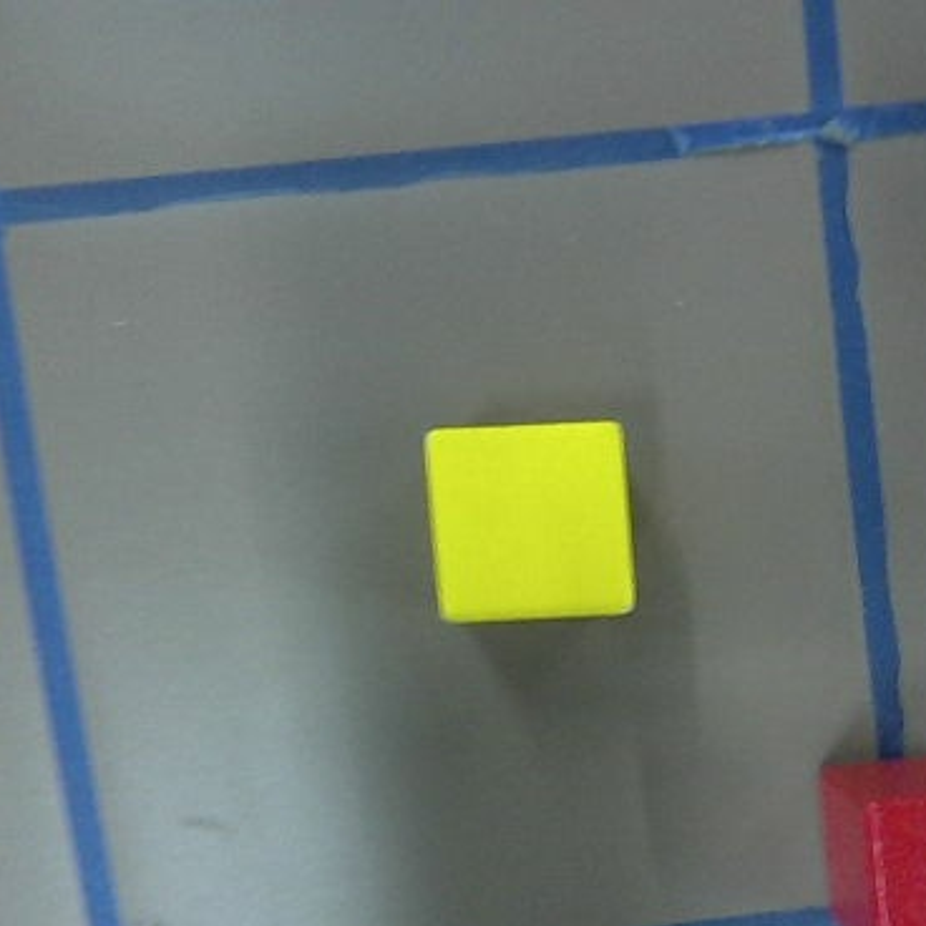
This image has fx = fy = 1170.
Question: Give your best guess for how wide the yellow cube is. Answer in centimeters. Leave out the unit.
Answer: 5.0

Question: From the camera, how far is the yellow cube (centimeters)? Leave out the unit.
Answer: 29.7

